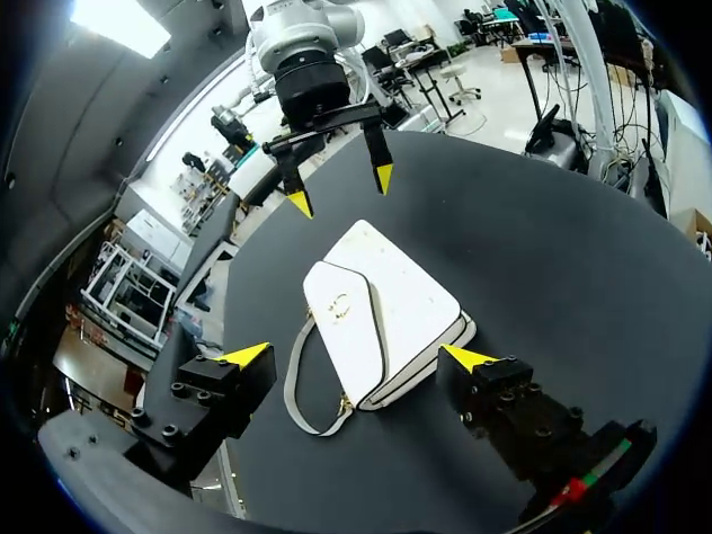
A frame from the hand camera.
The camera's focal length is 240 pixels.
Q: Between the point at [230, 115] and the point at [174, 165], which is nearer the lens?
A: point at [230, 115]
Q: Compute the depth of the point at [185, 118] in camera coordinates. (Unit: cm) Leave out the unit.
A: 344
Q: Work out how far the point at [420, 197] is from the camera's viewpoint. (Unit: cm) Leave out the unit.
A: 37
